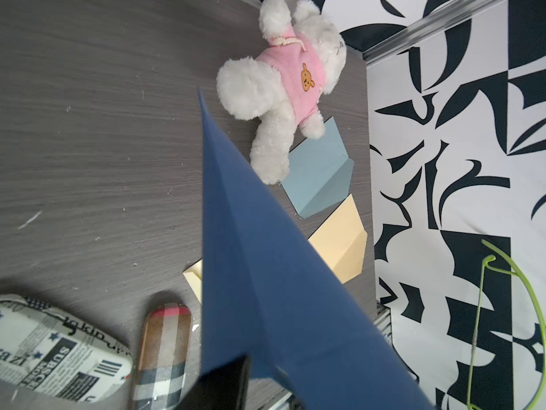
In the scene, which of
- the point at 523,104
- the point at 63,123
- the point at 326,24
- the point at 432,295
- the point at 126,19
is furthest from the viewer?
the point at 432,295

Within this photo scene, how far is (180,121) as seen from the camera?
1.157 feet

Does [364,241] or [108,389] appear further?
[364,241]

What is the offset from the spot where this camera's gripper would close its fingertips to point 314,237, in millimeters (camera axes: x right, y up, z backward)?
(90, -21, -423)

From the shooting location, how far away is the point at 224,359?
0.229 ft

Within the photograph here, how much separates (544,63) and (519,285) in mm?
417

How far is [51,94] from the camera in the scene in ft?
0.905

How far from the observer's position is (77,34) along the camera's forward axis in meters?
0.286

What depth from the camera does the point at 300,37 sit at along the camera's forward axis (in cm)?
36.8

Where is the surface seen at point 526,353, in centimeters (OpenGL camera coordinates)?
(54.0, -29.6, -45.7)

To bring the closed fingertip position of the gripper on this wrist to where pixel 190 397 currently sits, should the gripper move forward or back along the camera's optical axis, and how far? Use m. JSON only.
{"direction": "back", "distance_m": 0.036}

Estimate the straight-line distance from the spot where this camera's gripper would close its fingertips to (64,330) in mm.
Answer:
294

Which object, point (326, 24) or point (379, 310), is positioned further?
point (379, 310)

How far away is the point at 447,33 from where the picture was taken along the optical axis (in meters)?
0.507

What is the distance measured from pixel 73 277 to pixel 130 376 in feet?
0.474

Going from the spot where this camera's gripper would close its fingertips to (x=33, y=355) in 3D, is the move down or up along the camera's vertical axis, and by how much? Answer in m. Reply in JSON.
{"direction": "down", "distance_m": 0.092}

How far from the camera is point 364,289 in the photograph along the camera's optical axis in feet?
2.096

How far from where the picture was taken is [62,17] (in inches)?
10.96

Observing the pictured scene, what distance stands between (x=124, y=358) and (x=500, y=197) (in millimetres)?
720

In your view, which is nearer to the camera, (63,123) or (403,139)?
(63,123)

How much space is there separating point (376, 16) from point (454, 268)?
602 mm

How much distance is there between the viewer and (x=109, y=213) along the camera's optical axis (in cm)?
30.9

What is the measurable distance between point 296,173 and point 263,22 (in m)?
0.250

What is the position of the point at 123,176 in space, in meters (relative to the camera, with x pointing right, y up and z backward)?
(-0.195, 0.036, -0.316)

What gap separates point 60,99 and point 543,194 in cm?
79.5

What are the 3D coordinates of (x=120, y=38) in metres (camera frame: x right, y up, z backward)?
(-0.199, 0.206, -0.310)

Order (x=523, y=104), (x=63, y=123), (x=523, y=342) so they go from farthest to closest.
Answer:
(x=523, y=342) > (x=523, y=104) > (x=63, y=123)
